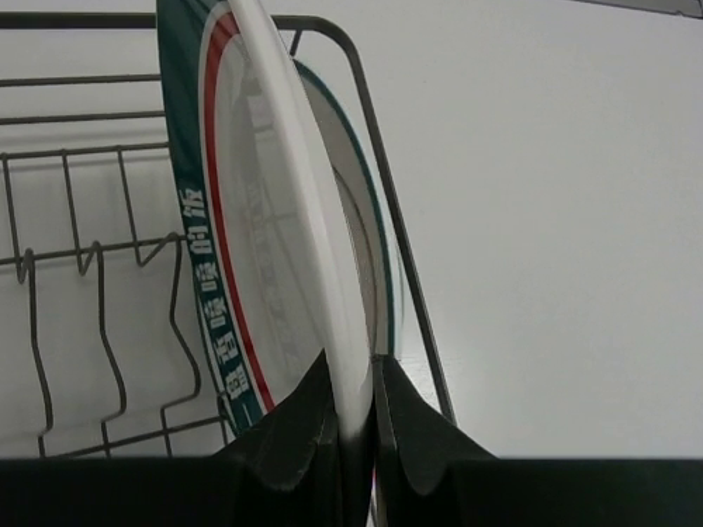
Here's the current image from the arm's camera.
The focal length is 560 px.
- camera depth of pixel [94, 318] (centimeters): 33.0
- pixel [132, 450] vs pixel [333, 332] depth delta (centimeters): 21.3
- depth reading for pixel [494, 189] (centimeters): 44.3
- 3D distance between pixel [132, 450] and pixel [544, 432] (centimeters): 27.9
